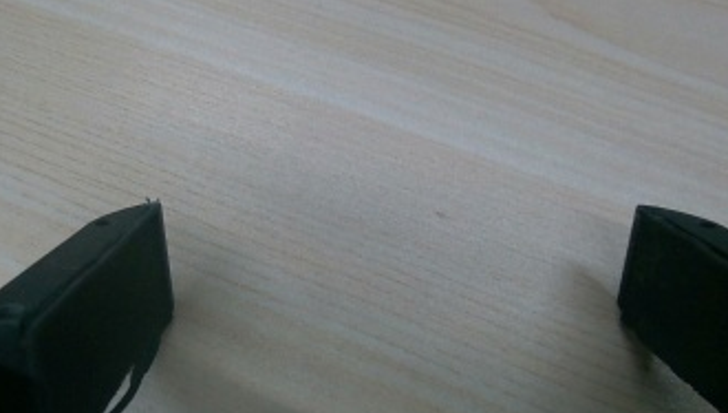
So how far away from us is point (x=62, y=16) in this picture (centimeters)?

13.1

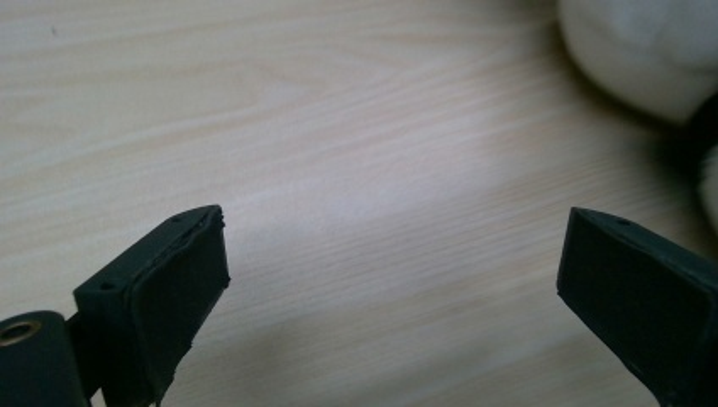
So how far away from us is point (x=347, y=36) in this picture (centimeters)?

17.9

